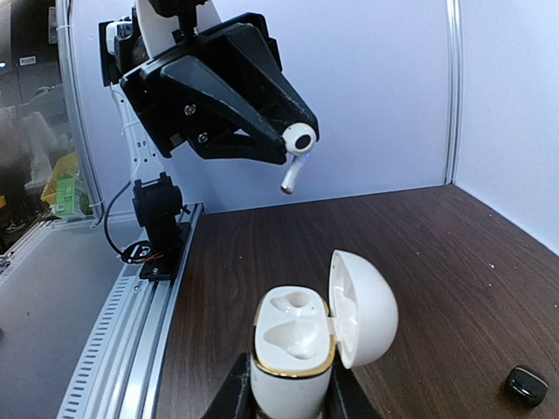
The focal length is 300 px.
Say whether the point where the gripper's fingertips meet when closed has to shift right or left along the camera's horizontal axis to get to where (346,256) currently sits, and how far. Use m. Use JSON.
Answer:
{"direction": "right", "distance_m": 0.019}

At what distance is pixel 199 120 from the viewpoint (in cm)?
15.9

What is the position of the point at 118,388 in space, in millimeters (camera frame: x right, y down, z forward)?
(-197, 214, 269)

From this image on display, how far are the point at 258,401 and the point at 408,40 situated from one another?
817 millimetres

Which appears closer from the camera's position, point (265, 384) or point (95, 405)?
point (265, 384)

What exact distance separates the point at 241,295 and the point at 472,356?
33.2 cm

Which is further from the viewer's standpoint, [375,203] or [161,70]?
[375,203]

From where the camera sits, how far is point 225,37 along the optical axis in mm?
142

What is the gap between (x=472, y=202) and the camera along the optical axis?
2.129 ft

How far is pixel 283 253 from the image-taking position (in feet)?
1.72

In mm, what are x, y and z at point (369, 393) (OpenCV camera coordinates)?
(92, 197, 264)

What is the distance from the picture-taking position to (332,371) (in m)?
0.08

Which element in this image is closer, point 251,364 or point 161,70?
point 251,364

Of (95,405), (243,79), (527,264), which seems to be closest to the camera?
(243,79)

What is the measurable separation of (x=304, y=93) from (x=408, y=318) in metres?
0.54

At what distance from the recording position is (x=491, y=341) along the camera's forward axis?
0.29 metres

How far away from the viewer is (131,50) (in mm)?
221

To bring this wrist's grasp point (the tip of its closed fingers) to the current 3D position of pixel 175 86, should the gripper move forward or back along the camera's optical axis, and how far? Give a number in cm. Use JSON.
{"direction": "forward", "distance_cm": 3.9}

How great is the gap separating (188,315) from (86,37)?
2.212 ft

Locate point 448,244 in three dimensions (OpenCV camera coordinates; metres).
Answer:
(0.309, 0.070, 0.496)

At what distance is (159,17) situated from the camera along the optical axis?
0.13 meters

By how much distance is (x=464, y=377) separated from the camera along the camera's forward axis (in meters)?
0.25

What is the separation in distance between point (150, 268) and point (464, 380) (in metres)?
0.50

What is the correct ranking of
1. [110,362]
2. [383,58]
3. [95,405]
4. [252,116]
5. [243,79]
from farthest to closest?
[383,58]
[110,362]
[95,405]
[243,79]
[252,116]

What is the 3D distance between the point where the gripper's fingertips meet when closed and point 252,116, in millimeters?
100

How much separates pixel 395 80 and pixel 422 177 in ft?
0.97

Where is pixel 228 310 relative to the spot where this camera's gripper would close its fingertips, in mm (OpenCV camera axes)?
(-80, 92, 308)
